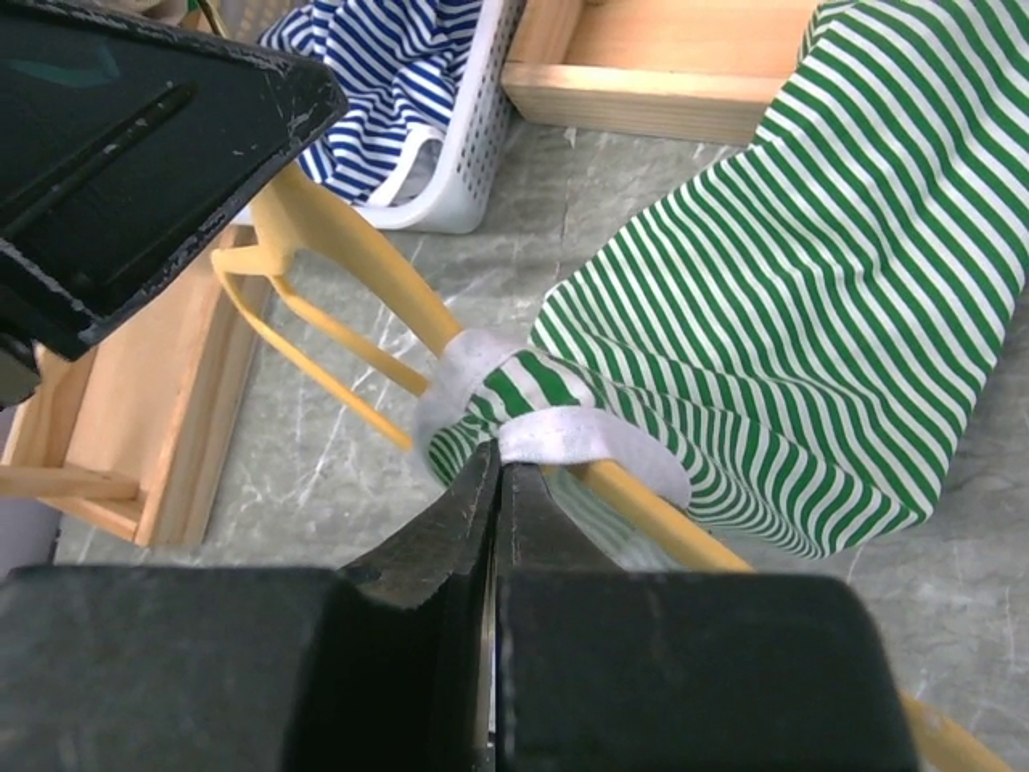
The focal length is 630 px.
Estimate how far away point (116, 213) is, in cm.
12.4
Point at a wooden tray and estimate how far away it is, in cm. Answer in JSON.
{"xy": [719, 44], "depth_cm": 42.2}
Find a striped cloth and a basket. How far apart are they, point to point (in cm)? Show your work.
Striped cloth: at (795, 320), depth ~ 32.5 cm
Basket: at (452, 201), depth ~ 39.1 cm
Offset in the image plane ~ 20.1 cm
Depth offset = 39.1 - 32.5 = 6.6 cm
Distance = sqrt(offset in the image plane**2 + depth offset**2) = sqrt(20.1**2 + 6.6**2) = 21.2 cm
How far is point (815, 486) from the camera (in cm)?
30.0
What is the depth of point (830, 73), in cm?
30.7
